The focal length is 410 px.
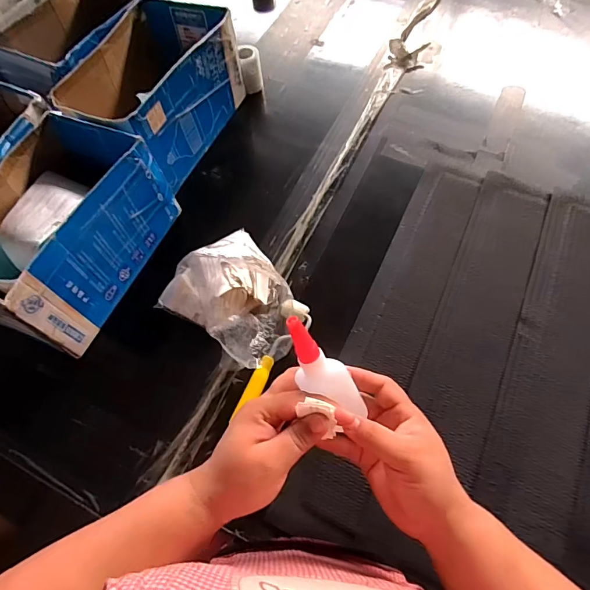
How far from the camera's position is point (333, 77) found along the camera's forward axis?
30.92 inches

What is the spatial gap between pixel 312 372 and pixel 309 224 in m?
0.342

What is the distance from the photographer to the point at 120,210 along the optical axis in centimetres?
53.5

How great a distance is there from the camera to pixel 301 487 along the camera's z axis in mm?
454

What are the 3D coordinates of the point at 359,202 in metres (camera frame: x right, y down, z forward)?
(0.102, -0.145, 0.640)

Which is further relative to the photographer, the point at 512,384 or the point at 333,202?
the point at 333,202

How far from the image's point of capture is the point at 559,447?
0.439 metres

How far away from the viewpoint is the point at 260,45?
84.1cm

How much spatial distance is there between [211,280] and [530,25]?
0.818m

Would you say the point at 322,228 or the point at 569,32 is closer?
the point at 322,228

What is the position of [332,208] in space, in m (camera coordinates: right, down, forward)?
(0.059, -0.136, 0.639)

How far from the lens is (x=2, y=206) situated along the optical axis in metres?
0.545

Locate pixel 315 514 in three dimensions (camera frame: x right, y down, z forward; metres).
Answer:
(0.023, 0.241, 0.446)

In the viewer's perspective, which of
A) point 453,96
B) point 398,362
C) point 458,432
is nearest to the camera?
point 458,432

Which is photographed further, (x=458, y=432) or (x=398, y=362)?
(x=398, y=362)

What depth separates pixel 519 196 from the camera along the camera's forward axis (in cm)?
60.9

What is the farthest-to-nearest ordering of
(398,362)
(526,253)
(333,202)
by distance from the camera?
(333,202) → (526,253) → (398,362)

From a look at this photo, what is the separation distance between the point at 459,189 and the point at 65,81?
0.610 m

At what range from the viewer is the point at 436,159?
2.169 feet

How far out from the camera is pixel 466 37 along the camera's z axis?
80.3 cm

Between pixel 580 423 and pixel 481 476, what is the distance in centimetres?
12.1

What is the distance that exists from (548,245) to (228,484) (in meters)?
0.523

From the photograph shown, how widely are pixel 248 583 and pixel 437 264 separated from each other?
451mm
